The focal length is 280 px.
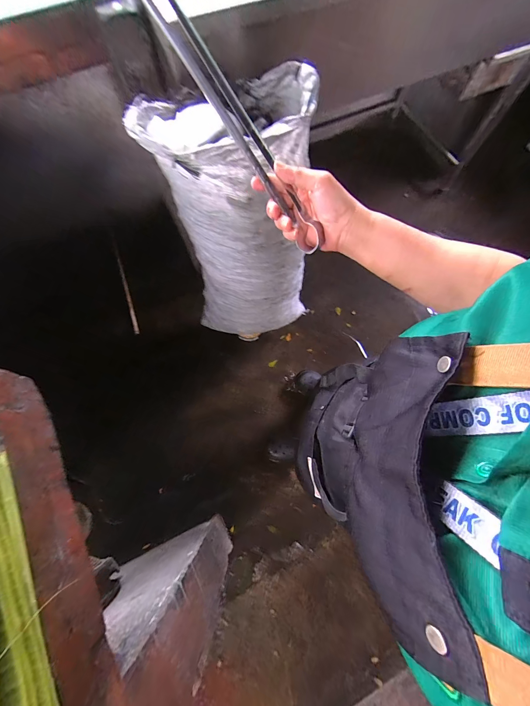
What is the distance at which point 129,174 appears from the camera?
5.256 ft

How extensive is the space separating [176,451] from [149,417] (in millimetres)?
208

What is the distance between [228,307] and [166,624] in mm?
844

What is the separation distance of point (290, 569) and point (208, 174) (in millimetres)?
1493

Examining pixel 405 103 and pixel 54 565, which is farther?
pixel 405 103

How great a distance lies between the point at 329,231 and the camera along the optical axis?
1.158ft

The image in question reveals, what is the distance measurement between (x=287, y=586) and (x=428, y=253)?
1.437 m

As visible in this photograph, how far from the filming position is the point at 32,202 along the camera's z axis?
4.930 feet

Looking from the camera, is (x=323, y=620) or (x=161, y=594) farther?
(x=323, y=620)

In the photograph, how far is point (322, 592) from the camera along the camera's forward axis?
1.221 meters

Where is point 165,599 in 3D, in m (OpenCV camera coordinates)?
(-0.194, 0.480, 0.546)

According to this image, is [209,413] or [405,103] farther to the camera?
[405,103]

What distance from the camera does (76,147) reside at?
1435mm

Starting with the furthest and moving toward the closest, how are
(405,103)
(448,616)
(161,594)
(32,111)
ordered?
(405,103)
(32,111)
(161,594)
(448,616)

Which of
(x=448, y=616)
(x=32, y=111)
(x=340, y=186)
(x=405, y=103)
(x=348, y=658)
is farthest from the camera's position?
(x=405, y=103)

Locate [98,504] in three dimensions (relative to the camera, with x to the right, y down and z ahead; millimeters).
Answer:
(-755, 690, 1271)

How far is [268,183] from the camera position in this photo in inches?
14.70

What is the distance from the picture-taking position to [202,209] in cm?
64.9

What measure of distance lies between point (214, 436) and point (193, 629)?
789 mm

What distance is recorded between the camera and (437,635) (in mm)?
157

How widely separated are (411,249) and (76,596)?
23.21 inches

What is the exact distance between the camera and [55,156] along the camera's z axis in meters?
1.421

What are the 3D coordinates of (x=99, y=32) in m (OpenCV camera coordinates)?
(-0.402, -0.782, 0.682)
